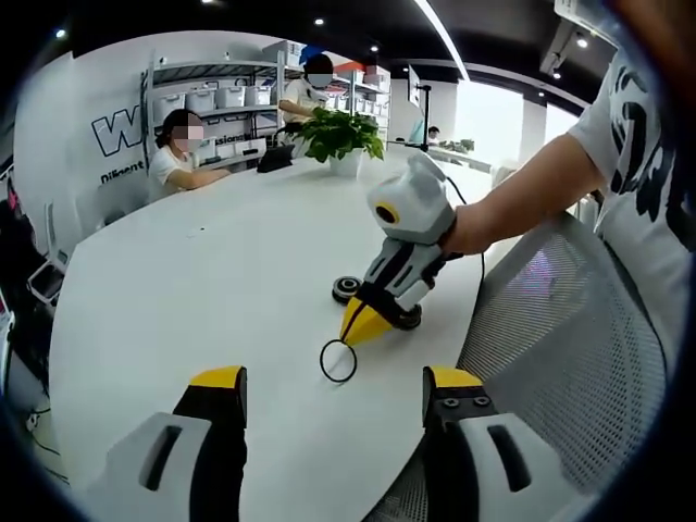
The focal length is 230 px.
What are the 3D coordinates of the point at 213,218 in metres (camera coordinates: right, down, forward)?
(-0.367, -0.134, 0.560)

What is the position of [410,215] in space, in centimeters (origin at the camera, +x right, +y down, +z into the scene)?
(6.0, -4.6, 20.3)

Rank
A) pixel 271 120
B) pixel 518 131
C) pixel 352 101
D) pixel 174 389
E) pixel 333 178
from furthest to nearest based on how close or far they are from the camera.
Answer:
1. pixel 518 131
2. pixel 352 101
3. pixel 271 120
4. pixel 333 178
5. pixel 174 389

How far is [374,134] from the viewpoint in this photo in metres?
0.834

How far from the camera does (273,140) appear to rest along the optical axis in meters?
2.532

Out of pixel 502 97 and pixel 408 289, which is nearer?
pixel 408 289

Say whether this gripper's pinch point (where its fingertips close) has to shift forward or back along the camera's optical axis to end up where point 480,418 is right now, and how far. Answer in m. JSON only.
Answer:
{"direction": "back", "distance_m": 0.058}

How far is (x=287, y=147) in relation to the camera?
107.7cm

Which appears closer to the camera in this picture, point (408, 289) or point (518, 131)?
point (408, 289)

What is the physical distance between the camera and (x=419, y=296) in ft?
0.694

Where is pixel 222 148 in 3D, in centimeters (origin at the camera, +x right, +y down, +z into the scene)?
(-132.7, -126.9, 200.2)

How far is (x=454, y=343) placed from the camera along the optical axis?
0.252 meters

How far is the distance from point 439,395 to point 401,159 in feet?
5.525

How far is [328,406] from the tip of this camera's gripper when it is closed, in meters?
0.107

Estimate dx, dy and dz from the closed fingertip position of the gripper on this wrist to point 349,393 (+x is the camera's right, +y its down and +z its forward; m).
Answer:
(0.001, 0.066, 0.087)

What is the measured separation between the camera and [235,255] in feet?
1.322

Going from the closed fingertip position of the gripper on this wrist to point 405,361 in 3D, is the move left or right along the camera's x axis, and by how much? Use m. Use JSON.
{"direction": "right", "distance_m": 0.062}

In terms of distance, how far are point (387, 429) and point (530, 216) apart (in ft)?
0.909

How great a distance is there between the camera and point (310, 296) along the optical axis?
0.317 metres

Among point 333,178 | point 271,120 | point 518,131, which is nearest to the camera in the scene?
point 333,178

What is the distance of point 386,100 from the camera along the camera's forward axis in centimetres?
387.2

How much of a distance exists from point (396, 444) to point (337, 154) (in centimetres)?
91.9

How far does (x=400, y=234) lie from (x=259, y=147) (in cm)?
277.1

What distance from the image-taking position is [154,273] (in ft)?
1.129

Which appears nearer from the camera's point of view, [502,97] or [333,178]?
[333,178]

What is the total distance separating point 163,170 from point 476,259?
1.275m

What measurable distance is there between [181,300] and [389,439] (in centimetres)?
34.0
